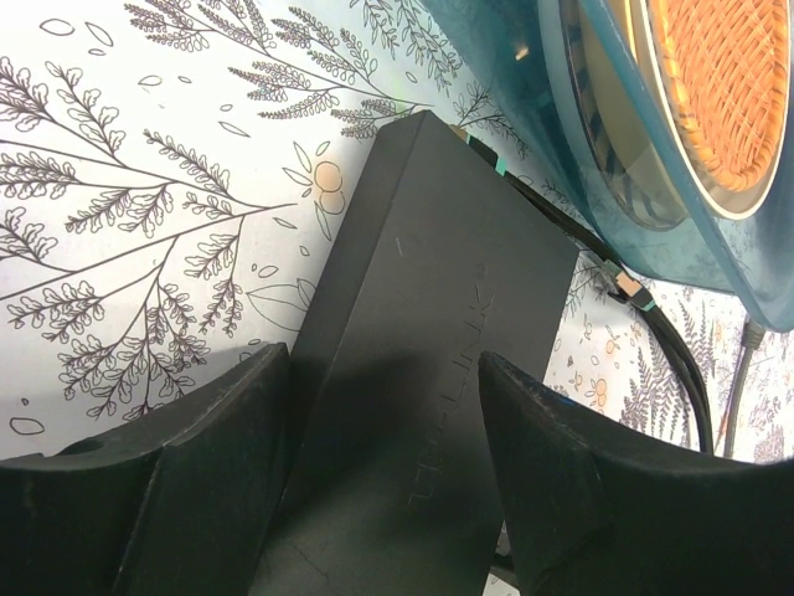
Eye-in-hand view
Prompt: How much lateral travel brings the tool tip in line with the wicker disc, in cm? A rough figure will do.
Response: The sideways correction needed to align the end effector with the wicker disc is 17 centimetres right.

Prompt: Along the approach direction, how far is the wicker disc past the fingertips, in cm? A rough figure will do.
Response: Depth-wise, along the approach, the wicker disc lies in front of the fingers by 18 centimetres.

